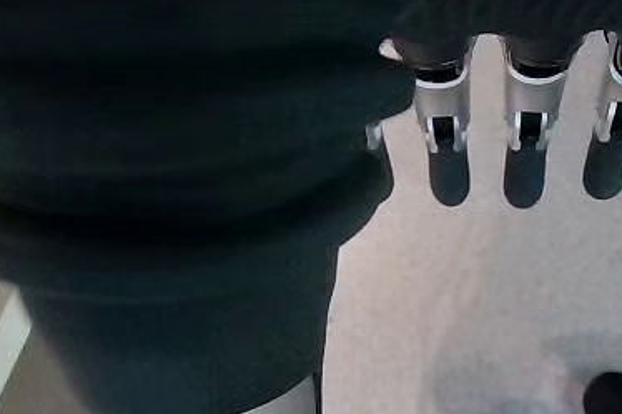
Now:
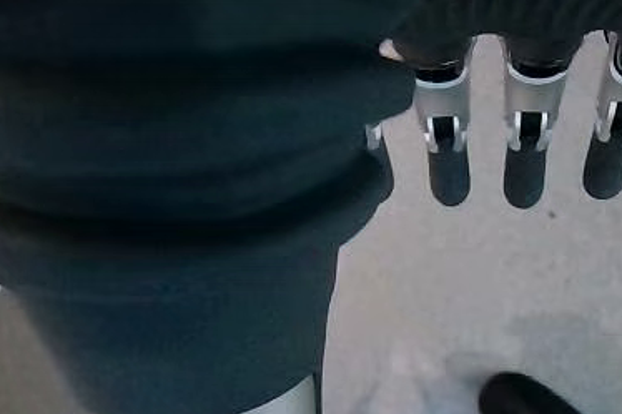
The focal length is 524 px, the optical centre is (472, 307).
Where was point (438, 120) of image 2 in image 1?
on the gripper
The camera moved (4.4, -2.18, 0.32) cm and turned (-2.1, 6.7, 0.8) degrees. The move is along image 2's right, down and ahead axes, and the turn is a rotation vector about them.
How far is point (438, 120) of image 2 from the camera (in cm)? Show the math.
In image 1: it moves with the camera, so can't triangulate
Estimated depth ≈ 16.4 cm
